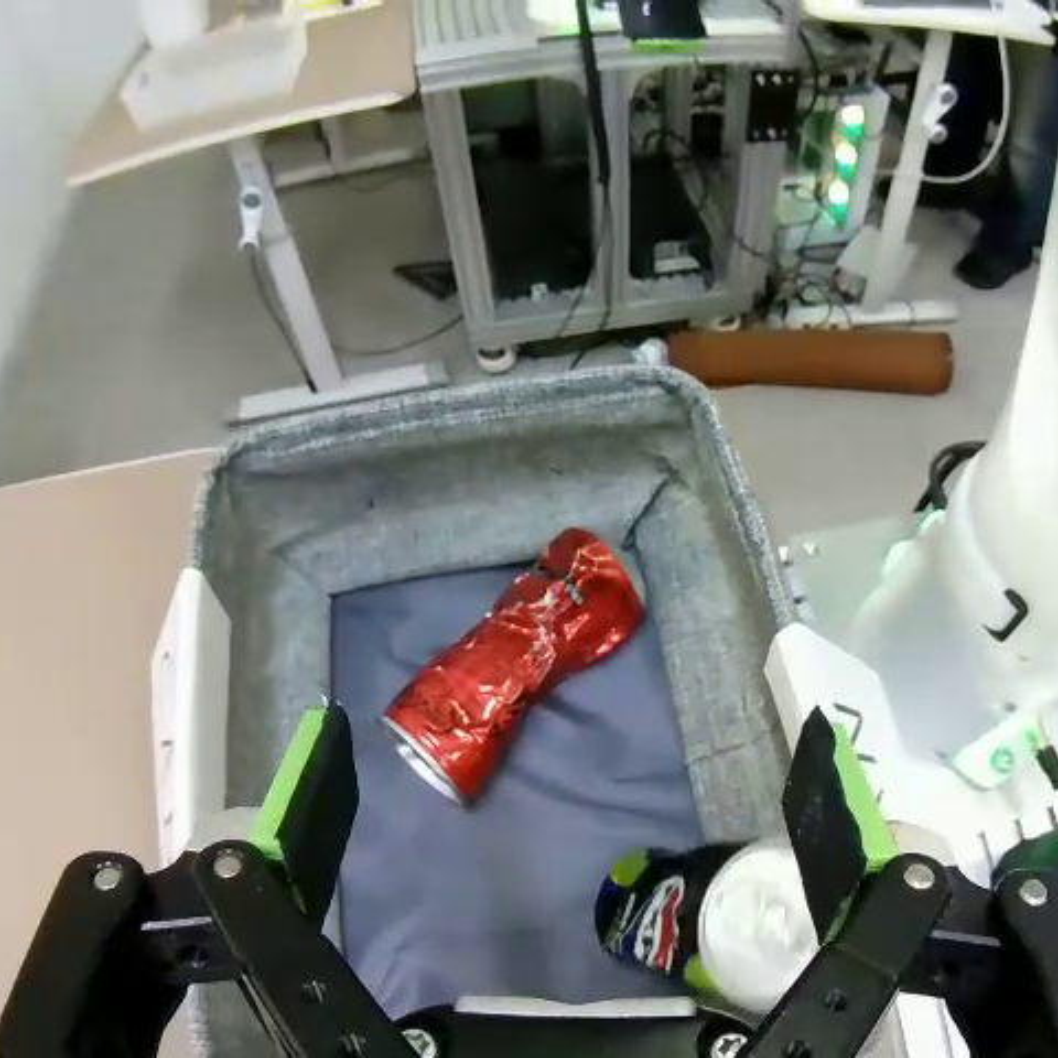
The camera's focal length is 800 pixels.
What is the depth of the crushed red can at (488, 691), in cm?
37.9
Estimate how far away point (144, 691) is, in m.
0.400
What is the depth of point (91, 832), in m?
0.349
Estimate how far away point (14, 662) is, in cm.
41.0
